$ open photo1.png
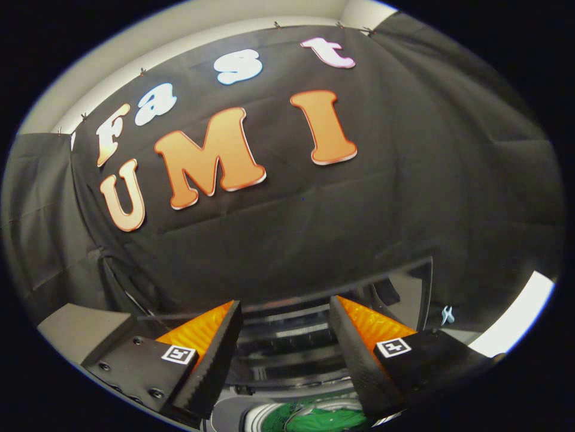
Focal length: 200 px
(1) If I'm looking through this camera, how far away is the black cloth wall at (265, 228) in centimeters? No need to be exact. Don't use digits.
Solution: seventy-one centimetres
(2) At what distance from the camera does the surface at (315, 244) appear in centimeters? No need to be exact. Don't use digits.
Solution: seventy-one centimetres
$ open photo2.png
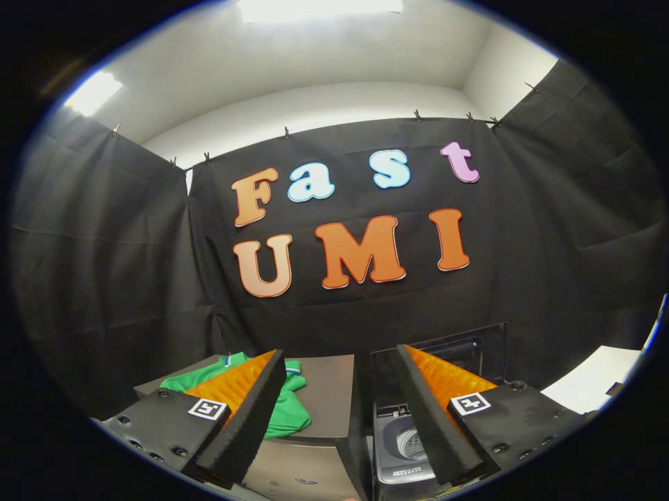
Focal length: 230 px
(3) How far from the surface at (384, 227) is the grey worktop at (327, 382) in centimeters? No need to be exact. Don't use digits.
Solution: eighty-five centimetres
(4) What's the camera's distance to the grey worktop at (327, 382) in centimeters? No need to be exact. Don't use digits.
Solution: thirty-six centimetres
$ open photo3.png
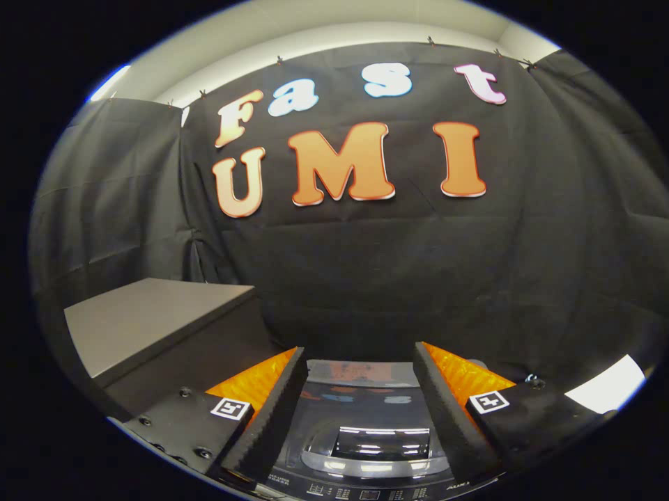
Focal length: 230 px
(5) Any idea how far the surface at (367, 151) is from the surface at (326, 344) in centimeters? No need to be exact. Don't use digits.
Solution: ninety-eight centimetres
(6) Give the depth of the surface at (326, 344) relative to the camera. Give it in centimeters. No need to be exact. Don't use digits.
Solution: one hundred one centimetres
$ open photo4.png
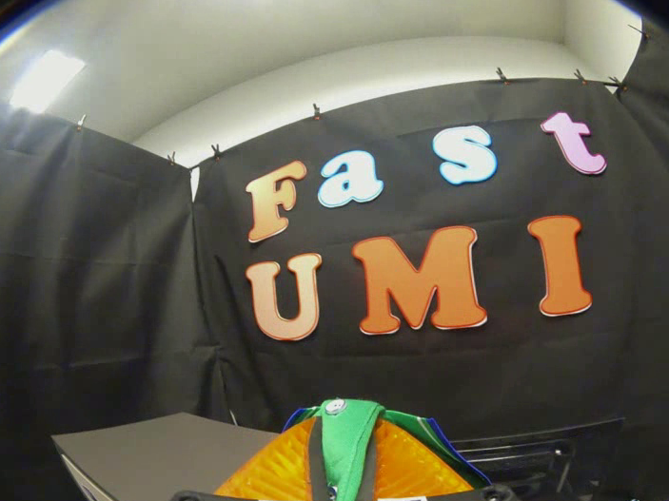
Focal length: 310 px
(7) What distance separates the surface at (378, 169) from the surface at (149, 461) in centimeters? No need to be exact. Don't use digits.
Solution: one hundred sixteen centimetres
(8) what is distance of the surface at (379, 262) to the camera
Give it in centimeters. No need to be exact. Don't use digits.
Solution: one hundred one centimetres
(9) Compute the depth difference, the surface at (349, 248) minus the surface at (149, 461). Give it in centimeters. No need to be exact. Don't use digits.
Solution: seventy-nine centimetres
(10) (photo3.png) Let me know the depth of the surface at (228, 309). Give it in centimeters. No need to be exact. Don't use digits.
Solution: thirty-one centimetres
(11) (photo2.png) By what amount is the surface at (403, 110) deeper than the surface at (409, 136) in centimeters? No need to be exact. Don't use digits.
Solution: seventeen centimetres
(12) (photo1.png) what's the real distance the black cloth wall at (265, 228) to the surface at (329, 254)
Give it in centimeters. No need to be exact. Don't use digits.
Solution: twenty-six centimetres
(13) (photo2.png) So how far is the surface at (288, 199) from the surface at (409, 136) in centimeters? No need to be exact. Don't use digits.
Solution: eighty-two centimetres
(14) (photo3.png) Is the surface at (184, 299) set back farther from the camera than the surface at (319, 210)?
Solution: no
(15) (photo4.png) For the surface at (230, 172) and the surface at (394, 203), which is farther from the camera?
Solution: the surface at (230, 172)
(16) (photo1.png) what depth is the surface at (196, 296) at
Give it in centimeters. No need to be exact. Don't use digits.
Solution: eighty centimetres
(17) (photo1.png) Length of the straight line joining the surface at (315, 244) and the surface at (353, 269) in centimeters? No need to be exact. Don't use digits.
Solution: twenty centimetres
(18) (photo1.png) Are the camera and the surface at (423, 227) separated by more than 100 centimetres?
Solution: no
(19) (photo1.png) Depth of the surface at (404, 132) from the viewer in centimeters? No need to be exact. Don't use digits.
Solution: sixty centimetres
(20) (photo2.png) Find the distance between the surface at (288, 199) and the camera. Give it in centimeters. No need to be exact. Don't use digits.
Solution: one hundred eighteen centimetres
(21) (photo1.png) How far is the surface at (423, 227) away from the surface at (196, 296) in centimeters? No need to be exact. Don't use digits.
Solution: one hundred seven centimetres
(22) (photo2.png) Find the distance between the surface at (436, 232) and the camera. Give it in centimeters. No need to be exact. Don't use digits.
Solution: one hundred two centimetres
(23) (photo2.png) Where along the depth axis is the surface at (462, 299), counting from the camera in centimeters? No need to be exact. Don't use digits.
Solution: ninety-five centimetres
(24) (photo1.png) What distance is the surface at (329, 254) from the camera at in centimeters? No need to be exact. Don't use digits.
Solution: seventy-one centimetres
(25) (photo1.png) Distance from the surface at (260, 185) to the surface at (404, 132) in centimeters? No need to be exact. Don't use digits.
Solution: sixty-two centimetres
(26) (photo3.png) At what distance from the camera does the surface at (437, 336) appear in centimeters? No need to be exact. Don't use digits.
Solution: eighty-one centimetres
